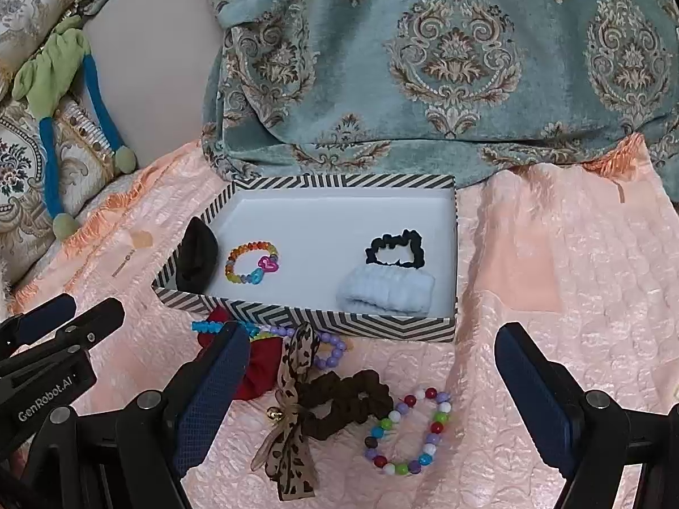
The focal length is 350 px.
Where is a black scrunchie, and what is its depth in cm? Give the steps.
Pixel: (409, 236)
Edge pixels: (370, 246), (422, 249)
Apparent span = sqrt((422 - 370)**2 + (249 - 246)**2) = 52 px
True span ~ 5.7 cm
Depth = focal length * true span / apparent span = 350 * 5.7 / 52 = 38.4 cm
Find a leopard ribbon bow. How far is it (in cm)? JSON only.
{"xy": [284, 456], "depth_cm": 20.6}
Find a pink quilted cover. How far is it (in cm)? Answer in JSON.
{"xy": [576, 255], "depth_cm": 34.7}
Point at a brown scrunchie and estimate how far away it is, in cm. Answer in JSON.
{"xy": [359, 397], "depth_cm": 24.8}
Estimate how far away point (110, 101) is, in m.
0.701
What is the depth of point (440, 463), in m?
0.206
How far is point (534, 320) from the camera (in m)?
0.294
